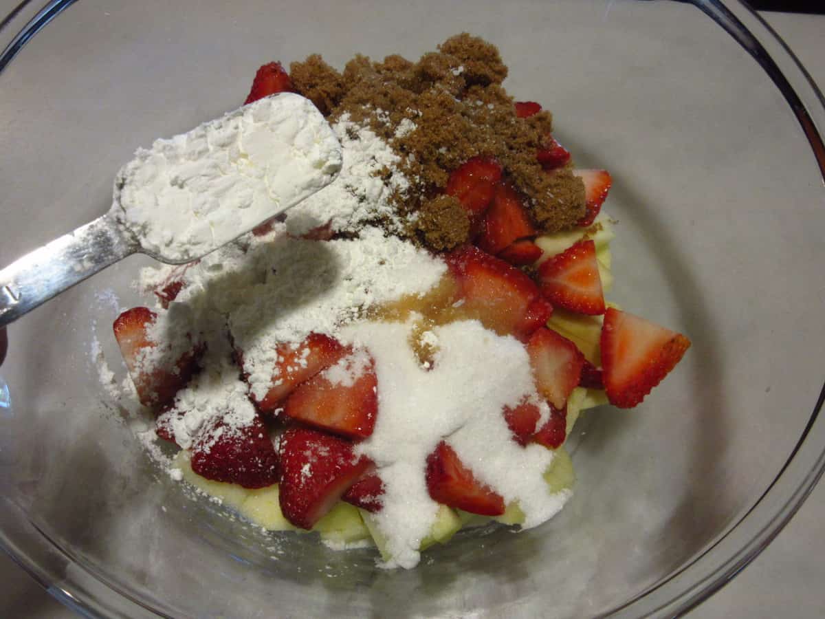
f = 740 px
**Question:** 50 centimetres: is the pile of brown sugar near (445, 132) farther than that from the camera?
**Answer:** no

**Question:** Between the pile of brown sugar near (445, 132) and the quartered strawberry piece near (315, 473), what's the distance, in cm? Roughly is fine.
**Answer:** About 10 centimetres apart.

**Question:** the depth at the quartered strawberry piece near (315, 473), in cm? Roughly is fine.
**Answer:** It's roughly 20 centimetres from the lens.

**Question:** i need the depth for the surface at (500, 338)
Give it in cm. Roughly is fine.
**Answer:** Its depth is about 22 centimetres.

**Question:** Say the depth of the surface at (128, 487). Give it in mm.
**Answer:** Looks like 228 millimetres.

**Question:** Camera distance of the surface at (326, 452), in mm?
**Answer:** Close to 204 millimetres.

